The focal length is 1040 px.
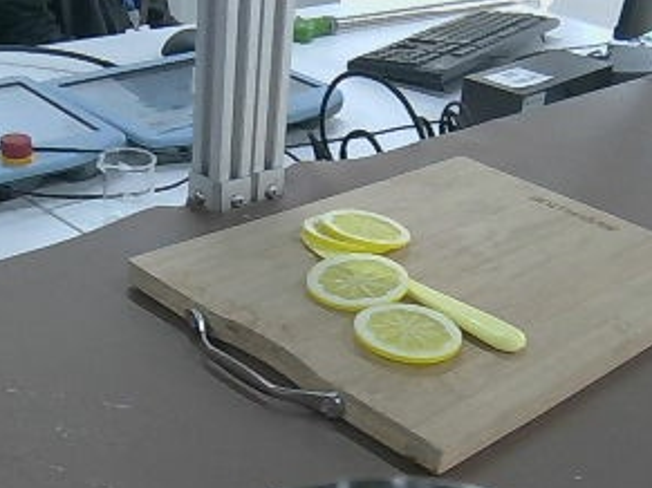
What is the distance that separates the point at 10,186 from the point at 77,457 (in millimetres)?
525

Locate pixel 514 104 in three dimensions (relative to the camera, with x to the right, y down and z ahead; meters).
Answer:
(0.211, -0.156, 1.204)

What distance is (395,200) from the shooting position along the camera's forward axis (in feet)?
2.426

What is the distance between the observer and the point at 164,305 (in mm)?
602

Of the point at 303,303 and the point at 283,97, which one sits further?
the point at 283,97

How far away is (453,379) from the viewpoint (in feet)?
1.744

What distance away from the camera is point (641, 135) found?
0.991 metres

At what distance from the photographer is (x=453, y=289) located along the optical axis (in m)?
0.625

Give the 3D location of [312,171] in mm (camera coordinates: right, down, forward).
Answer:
(-10, -54, 801)

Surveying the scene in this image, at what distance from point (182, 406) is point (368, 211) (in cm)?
24.9

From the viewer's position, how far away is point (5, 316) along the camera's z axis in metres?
0.573

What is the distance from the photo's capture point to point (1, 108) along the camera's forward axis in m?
1.086

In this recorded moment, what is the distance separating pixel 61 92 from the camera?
114.5 centimetres

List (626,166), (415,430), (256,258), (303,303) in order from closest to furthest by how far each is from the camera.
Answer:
(415,430), (303,303), (256,258), (626,166)

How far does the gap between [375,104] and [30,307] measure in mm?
801

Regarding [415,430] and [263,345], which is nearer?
[415,430]

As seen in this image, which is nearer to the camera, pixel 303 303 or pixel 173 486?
pixel 173 486

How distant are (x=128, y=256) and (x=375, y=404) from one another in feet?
0.732

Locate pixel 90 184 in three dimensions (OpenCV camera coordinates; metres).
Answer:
(-0.224, -0.056, 1.001)

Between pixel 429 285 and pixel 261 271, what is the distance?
0.100 meters

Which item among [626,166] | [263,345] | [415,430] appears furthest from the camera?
[626,166]

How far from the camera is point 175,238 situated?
677 millimetres

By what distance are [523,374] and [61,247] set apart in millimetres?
299
